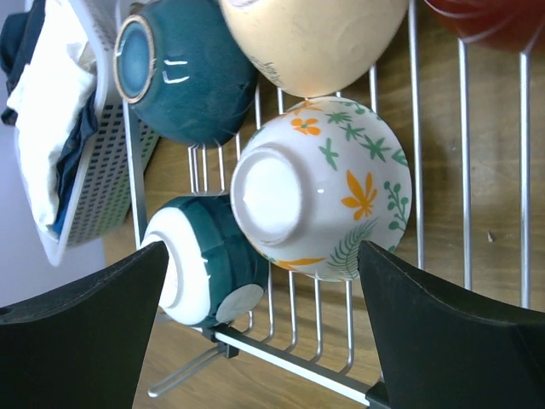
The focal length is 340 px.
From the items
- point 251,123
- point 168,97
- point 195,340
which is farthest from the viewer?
point 195,340

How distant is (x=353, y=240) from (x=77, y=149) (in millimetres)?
291

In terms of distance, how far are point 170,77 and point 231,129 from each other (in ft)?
0.20

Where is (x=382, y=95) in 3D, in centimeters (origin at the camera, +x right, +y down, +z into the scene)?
(7.6, -7.8, 23.3)

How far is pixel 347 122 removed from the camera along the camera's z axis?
0.602ft

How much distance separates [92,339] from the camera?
9.0 centimetres

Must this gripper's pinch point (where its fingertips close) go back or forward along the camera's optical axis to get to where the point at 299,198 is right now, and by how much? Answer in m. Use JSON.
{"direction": "forward", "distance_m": 0.020}

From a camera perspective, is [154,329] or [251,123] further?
[154,329]

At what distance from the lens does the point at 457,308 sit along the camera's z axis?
75mm

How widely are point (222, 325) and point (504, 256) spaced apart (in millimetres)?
212

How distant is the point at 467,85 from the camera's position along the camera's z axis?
0.542 ft

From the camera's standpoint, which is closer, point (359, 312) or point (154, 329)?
point (359, 312)

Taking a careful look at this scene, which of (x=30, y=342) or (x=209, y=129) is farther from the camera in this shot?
(x=209, y=129)

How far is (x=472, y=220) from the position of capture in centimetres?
20.3

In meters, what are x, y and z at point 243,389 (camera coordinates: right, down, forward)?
(-0.035, 0.206, 0.372)

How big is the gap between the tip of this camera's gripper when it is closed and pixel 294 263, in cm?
4.7

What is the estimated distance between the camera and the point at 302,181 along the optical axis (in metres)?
0.17

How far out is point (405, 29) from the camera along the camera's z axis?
217mm

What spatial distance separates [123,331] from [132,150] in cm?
21.9

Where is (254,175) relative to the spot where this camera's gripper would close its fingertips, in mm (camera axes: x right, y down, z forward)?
(-6, -37, 40)

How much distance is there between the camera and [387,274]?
0.358 feet

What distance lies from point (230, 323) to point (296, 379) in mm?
95

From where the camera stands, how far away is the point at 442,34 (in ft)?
0.67

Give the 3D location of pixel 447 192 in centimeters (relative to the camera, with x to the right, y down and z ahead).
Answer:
(10.9, -0.8, 21.1)

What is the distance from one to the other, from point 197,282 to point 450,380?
18.8 centimetres

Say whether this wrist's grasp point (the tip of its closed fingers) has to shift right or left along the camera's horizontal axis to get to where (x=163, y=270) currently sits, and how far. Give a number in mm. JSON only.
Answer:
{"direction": "left", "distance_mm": 43}

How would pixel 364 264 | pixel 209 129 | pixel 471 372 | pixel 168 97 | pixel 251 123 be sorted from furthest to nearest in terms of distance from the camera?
pixel 251 123 → pixel 209 129 → pixel 168 97 → pixel 364 264 → pixel 471 372
